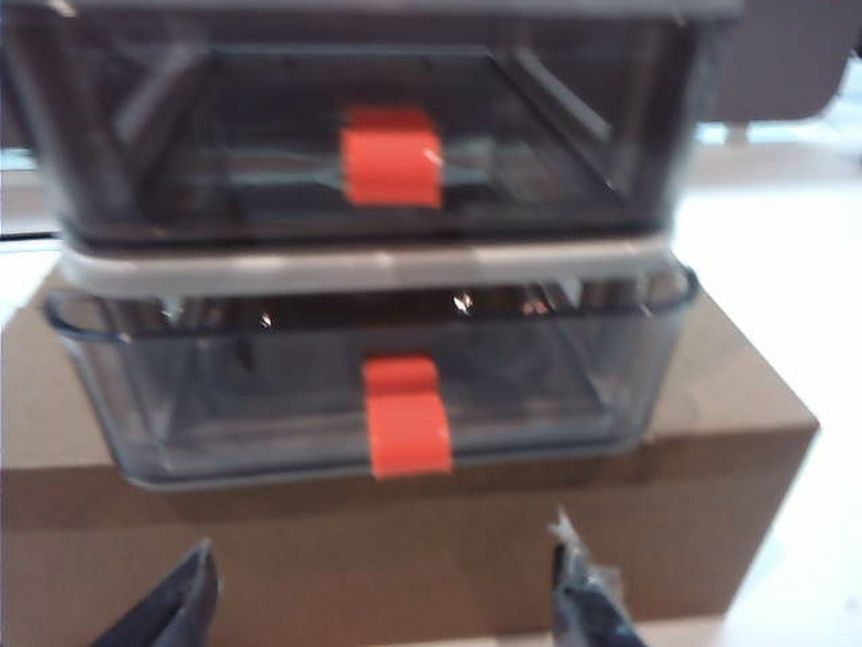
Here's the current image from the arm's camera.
(1) In the left-right direction, how far is the cardboard box near (345, 560) from the fingers?
Solution: 2.1 cm to the left
(2) Is the gripper going to be short of the cardboard box near (345, 560) even after moving 10 cm in the direction it points? Yes or no?
Solution: no
